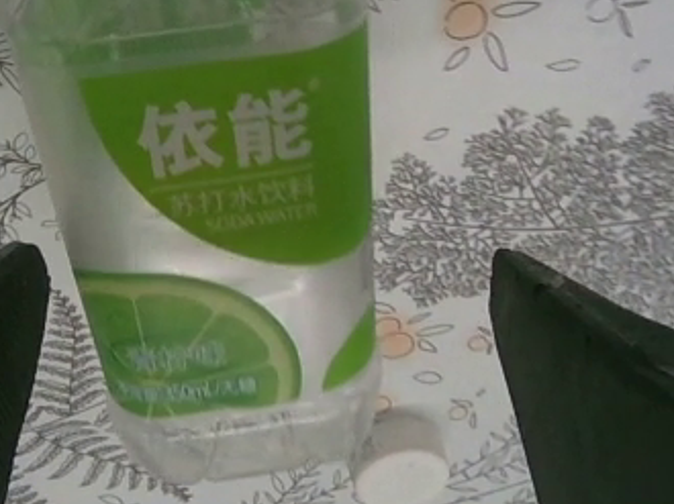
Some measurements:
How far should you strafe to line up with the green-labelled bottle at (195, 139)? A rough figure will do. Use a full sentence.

The left/right displacement of the green-labelled bottle at (195, 139) relative to the tool tip is 1 centimeter left.

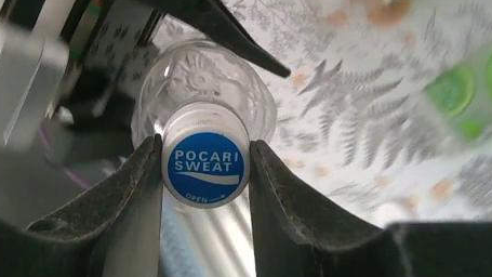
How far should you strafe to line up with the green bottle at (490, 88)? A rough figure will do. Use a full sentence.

The left/right displacement of the green bottle at (490, 88) relative to the tool tip is 22 centimeters right.

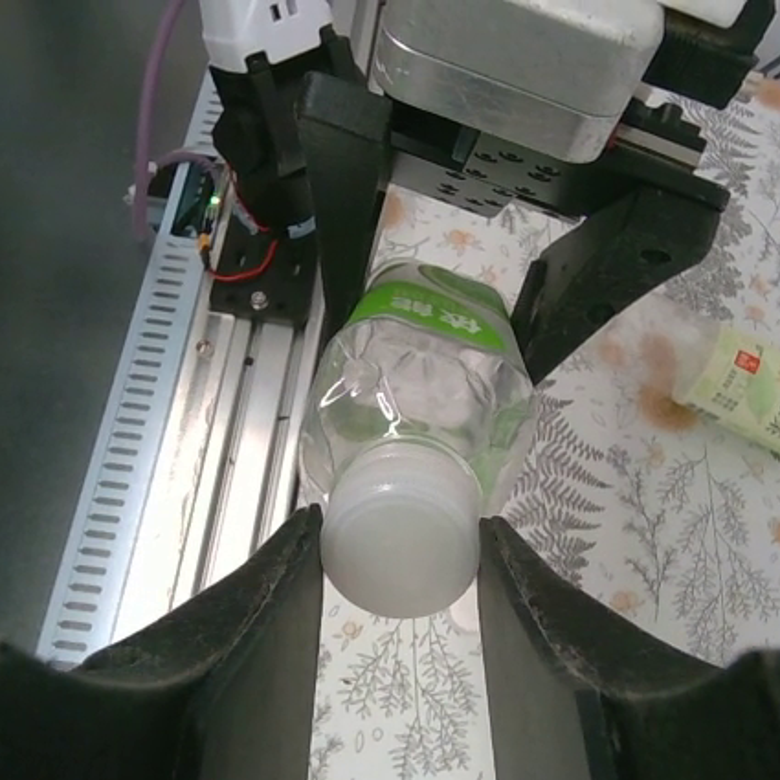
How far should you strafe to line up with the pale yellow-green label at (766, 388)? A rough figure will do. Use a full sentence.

The left/right displacement of the pale yellow-green label at (766, 388) relative to the tool tip is 24 centimeters right.

